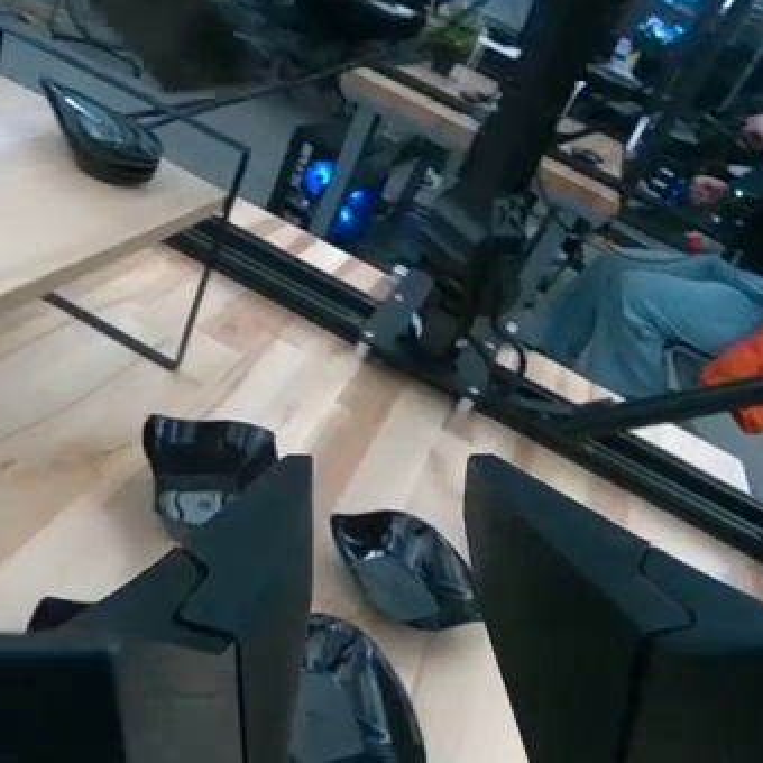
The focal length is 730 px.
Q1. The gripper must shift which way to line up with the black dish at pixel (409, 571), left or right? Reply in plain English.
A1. Relative to the end effector, the black dish at pixel (409, 571) falls on the right.

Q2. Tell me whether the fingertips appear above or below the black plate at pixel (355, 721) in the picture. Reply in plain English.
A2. The fingertips appear above the black plate at pixel (355, 721) in the picture.

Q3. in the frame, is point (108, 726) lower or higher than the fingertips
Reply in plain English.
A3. In the frame, point (108, 726) appears lower than the fingertips.

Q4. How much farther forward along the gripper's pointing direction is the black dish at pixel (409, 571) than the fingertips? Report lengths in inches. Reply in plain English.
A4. The forward distance from the fingertips along the gripper's axis to the black dish at pixel (409, 571) is 10.8 in.

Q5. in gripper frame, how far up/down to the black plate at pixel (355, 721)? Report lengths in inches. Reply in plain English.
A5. The TCP, moving up or down in the gripper's frame to center on the black plate at pixel (355, 721), needs to go 8.7 in down.

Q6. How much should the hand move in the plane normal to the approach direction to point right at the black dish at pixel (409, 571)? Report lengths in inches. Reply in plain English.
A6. In the gripper frame, pointing the fingers straight at the black dish at pixel (409, 571) calls for a shift of 1.5 in right and 8.3 in down.

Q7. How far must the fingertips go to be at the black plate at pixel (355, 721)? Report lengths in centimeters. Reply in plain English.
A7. The distance from the fingertips to the black plate at pixel (355, 721) is 28.1 cm.

